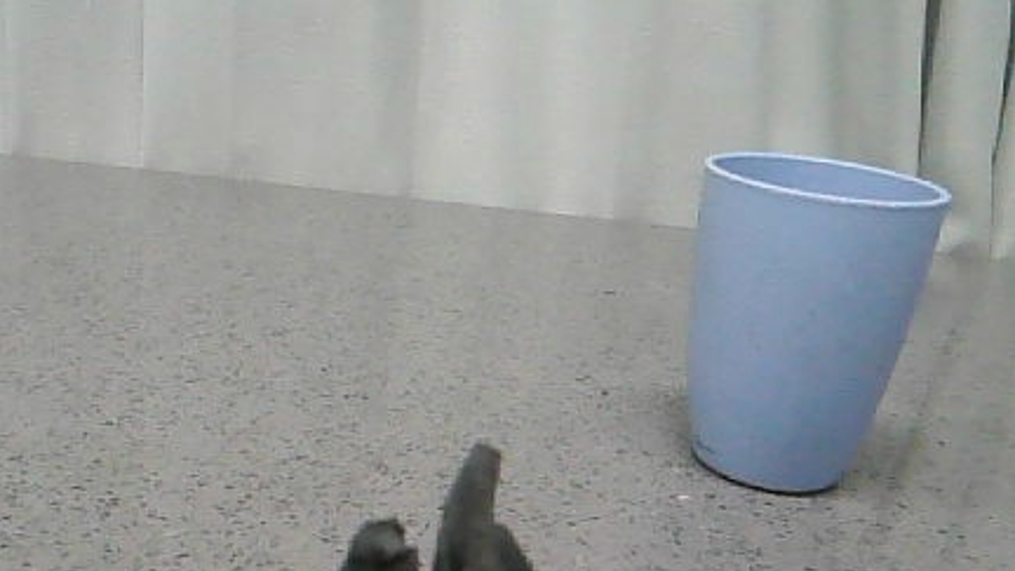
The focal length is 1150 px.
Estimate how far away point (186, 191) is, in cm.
74.1
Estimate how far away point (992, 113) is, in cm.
76.7
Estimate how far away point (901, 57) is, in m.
0.744
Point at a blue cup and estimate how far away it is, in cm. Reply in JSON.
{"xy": [809, 318], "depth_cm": 36.5}
